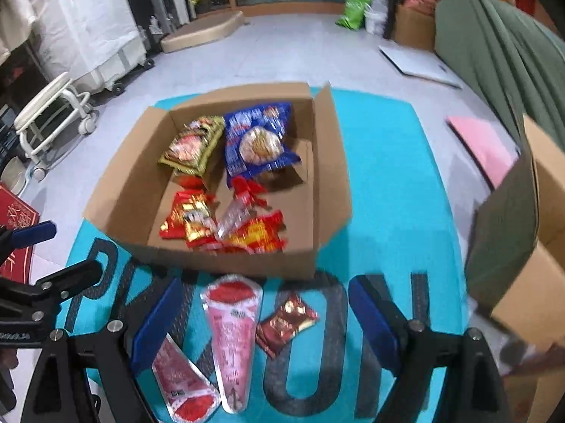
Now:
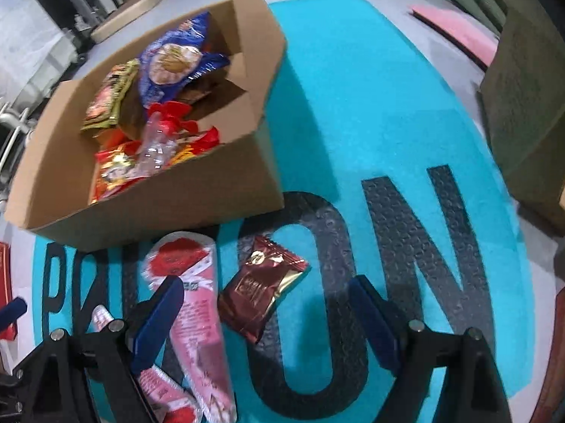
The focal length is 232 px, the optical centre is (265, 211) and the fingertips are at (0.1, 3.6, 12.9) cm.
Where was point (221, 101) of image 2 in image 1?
[285, 184]
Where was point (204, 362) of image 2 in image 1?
[235, 365]
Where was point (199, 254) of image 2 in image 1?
[250, 294]
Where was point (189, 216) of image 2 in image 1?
[248, 269]
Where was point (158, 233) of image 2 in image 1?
[218, 271]
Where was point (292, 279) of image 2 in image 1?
[308, 325]
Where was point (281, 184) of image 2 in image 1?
[315, 264]
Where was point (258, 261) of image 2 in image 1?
[288, 308]
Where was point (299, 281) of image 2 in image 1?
[311, 327]
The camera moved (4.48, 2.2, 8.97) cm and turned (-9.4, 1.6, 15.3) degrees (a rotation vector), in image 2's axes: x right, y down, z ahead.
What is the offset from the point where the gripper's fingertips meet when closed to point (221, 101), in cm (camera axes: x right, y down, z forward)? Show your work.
Same point in image 1: (285, 184)
Lens distortion: too large to triangulate
Depth by eye ≈ 21.8 cm
Right of the camera ≈ -4.6 cm
Down from the camera ≈ -11.4 cm
Offset = (right, down, depth) − fingertips = (-4.6, -11.4, 21.8) − (0.1, 3.6, 12.9) = (-4.7, -15.0, 8.9) cm
Would the fingertips close on that exact spot? no
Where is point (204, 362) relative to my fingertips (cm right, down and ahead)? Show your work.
Same point in image 1: (235, 365)
Lens distortion: too large to triangulate
Depth by eye ≈ 13.5 cm
Right of the camera ≈ -4.4 cm
Down from the camera ≈ 10.7 cm
Offset = (right, down, depth) − fingertips = (-4.4, 10.7, 13.5) − (0.1, 3.6, 12.9) = (-4.5, 7.1, 0.6) cm
Would the fingertips close on that exact spot? no
